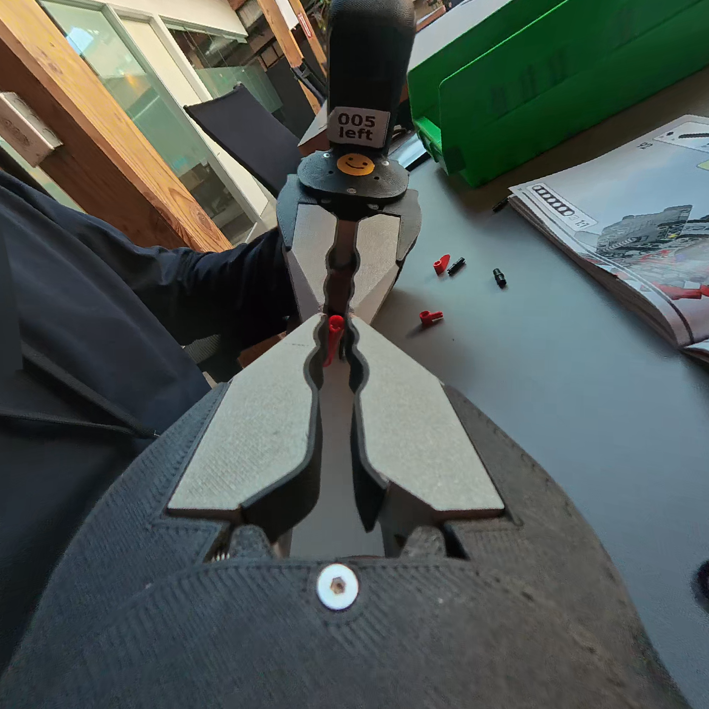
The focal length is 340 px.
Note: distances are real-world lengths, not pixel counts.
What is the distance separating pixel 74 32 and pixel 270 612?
4728 mm

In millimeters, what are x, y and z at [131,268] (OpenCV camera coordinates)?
(-257, -98, 378)

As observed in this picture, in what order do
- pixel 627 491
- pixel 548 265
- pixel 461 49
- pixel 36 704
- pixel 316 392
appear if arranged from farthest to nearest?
pixel 461 49 > pixel 548 265 > pixel 627 491 > pixel 316 392 > pixel 36 704

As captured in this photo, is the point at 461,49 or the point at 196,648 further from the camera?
the point at 461,49

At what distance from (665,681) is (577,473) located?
10.8 cm

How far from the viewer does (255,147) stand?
1161 millimetres

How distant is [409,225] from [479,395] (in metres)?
0.109

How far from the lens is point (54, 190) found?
1.617 m

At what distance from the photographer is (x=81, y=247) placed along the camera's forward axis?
314mm

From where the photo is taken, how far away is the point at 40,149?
2.119 feet

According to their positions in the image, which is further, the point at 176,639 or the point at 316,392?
the point at 316,392

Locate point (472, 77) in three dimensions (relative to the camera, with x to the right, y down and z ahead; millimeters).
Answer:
(95, -228, 285)

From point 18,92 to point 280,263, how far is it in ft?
2.523

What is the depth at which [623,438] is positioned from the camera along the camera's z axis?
14.4cm

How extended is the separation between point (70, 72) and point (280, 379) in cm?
101.6

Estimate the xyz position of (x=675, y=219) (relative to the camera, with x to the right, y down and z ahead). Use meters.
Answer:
(0.174, -0.074, 0.197)

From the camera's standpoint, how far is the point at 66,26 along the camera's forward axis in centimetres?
278.1

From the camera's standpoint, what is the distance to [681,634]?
10.4 centimetres

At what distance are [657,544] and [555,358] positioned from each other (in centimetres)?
8.8

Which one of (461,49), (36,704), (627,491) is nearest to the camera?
(36,704)

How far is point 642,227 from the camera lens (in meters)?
0.205

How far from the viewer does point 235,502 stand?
0.064 m
